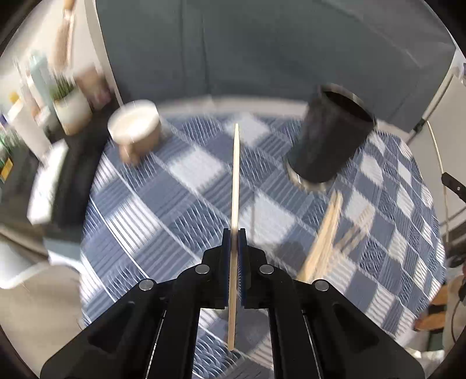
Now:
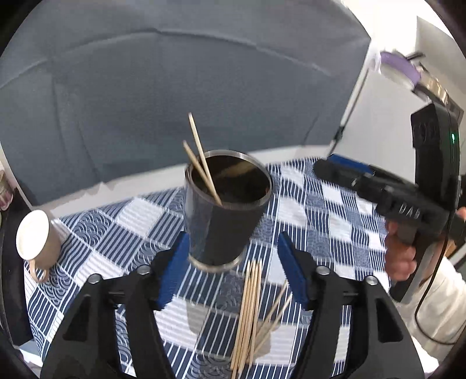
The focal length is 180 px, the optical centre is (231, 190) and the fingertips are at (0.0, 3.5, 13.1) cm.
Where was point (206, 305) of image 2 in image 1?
[292, 213]
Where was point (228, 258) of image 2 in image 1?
[321, 178]
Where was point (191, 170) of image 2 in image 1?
[321, 90]
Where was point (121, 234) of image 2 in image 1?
[227, 141]
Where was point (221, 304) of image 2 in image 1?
[304, 217]
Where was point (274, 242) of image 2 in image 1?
[355, 185]
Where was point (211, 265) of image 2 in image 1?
[305, 180]
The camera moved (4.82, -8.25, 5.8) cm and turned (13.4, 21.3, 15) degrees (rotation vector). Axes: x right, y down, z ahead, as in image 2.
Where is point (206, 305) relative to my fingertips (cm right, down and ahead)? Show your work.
Same point in image 1: (292, 213)
Lens distortion: too large to triangulate
Estimated depth: about 23.1 cm
Right of the camera: about -3.8 cm
Down from the camera: about 17.6 cm
Offset = (right, down, depth) - fingertips = (-3.8, 17.6, 23.1) - (0.0, 3.5, 13.1) = (-3.8, 14.1, 10.0) cm
Would closing now pinch that exact spot? no
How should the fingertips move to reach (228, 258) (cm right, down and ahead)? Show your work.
Same point in image 1: (321, 178)
Lens distortion: too large to triangulate
Estimated depth: about 25.9 cm
Right of the camera: about -0.5 cm
Down from the camera: about 10.4 cm
Offset = (right, down, depth) - fingertips = (-0.5, 10.4, 25.9) - (0.0, 3.5, 13.1) = (-0.5, 6.9, 12.8) cm
Would closing now pinch that exact spot? no
